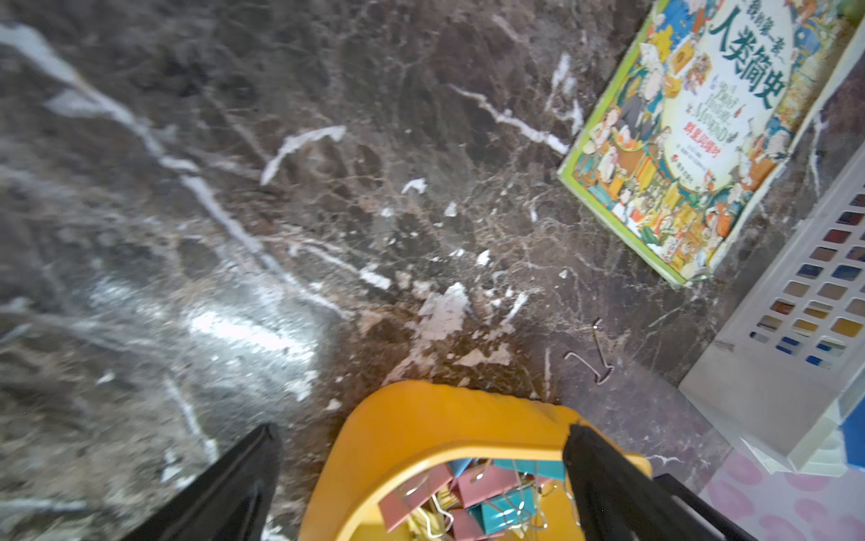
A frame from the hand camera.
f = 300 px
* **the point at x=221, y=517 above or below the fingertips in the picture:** below
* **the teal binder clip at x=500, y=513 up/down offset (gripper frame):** down: 16 centimeters
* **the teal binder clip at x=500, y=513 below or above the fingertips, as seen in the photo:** below
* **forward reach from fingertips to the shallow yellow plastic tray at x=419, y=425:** 4 centimeters
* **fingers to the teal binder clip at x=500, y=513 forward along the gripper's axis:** 6 centimeters
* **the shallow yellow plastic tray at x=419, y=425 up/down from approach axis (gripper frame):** down: 4 centimeters
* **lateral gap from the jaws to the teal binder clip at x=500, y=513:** right: 6 centimeters
